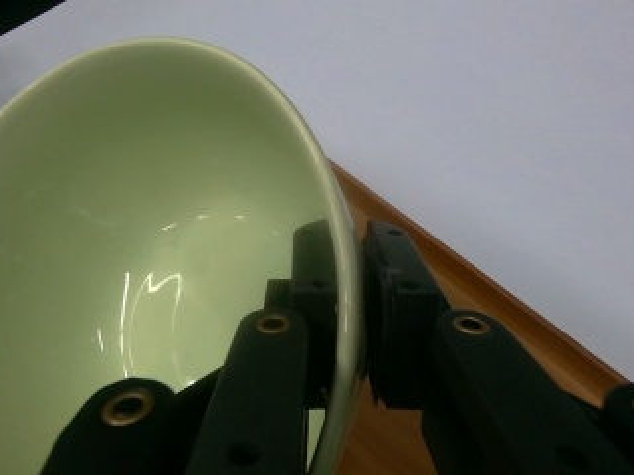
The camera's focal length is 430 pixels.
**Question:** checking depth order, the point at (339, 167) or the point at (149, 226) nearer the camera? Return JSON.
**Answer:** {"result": "point at (149, 226)"}

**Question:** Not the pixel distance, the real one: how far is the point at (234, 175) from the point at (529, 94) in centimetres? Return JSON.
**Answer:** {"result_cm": 19.2}

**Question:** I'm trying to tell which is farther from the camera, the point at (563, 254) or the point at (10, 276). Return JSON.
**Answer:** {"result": "point at (563, 254)"}

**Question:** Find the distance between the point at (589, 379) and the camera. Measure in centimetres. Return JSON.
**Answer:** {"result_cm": 16.4}

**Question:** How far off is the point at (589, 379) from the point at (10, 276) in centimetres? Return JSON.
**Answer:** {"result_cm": 21.5}

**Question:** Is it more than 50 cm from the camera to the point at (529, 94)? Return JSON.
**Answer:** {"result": false}

